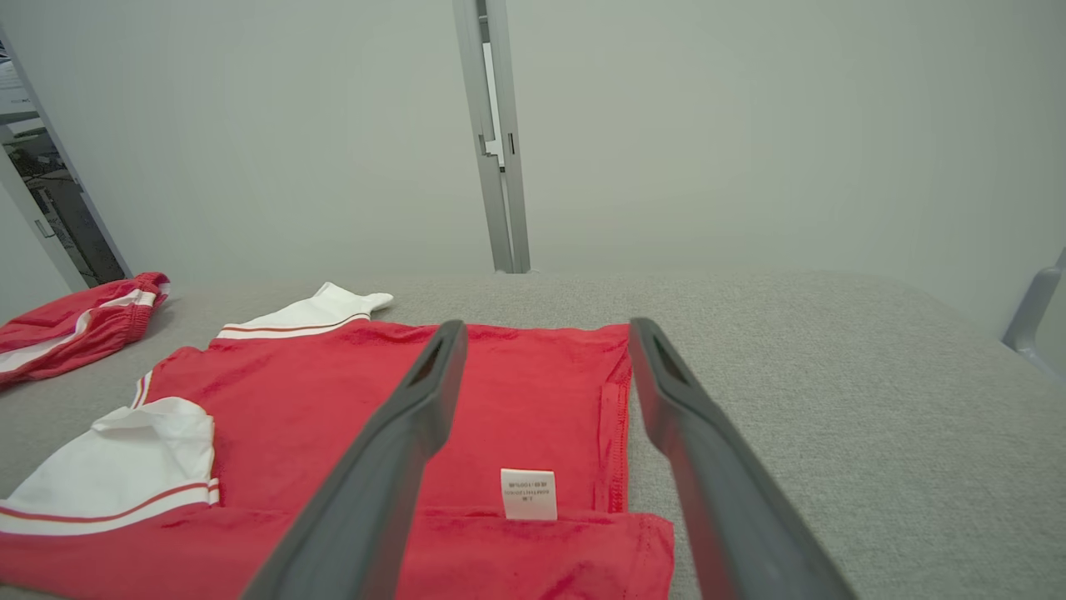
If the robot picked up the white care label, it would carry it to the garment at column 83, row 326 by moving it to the left in the frame.
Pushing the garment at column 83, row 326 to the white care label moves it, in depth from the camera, closer
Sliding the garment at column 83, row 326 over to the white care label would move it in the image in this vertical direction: down.
